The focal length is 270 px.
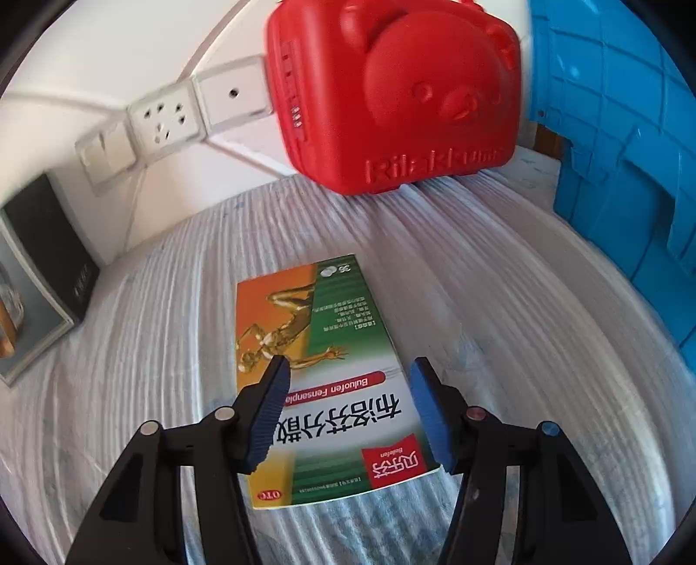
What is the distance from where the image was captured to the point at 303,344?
0.143m

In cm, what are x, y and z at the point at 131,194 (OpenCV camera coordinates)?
(-26.5, -12.3, 23.3)

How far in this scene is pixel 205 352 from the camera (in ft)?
0.525

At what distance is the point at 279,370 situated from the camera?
10.1 cm

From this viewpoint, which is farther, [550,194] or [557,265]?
[550,194]

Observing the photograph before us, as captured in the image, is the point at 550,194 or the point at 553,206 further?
the point at 550,194

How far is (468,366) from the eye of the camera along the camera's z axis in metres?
0.137

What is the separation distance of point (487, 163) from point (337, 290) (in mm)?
259

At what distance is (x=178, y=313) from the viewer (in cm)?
18.7

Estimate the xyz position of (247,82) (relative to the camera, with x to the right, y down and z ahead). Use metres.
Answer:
(-0.113, -0.243, 0.220)

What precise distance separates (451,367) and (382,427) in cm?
5.5

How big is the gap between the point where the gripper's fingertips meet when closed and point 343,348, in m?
0.012

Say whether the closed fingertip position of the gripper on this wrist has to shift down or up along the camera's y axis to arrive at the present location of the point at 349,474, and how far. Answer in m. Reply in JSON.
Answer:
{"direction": "down", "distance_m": 0.044}

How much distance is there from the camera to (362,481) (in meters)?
0.095

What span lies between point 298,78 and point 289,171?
174 mm

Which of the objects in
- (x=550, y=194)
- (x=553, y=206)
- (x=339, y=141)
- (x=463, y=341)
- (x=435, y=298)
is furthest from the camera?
(x=550, y=194)

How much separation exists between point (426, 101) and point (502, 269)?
0.506 ft

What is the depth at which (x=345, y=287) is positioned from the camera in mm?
169

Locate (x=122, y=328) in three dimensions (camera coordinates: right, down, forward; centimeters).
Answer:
(-20.6, 3.2, 18.1)

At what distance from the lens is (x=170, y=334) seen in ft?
0.564

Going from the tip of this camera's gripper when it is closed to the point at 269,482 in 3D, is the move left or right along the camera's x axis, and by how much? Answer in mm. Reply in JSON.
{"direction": "left", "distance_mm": 34}

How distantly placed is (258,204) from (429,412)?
0.924 ft

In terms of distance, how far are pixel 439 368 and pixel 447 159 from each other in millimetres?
217

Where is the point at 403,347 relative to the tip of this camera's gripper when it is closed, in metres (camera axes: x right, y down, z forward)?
(0.034, -0.003, 0.020)

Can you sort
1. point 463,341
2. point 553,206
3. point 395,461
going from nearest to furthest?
1. point 395,461
2. point 463,341
3. point 553,206

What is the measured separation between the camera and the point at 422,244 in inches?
8.23

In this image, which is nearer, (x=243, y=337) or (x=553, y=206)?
(x=243, y=337)
